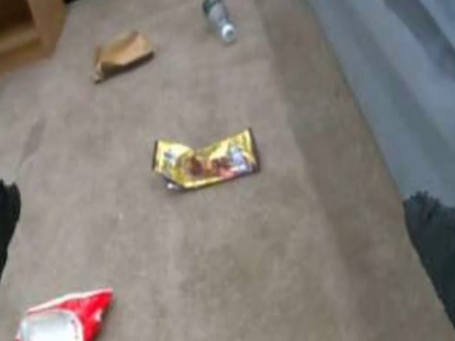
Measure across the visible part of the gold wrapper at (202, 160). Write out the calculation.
Physical size ≈ 19.6 cm
Endpoints: (153, 167), (257, 153)
Size in the image = √((257 − 153)² + (167 − 153)²) = 105 px
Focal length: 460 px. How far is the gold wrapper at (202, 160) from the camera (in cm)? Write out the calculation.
Distance from the camera = focal length × physical size / size in the image = 460 × 19.6 / 105 = 85.9 cm
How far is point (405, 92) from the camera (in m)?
0.57
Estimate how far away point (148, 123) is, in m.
1.08
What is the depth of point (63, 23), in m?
1.71
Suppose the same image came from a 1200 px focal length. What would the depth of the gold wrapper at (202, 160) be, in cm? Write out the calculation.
Distance from the camera = focal length × physical size / size in the image = 1200 × 19.6 / 105 = 224.0 cm
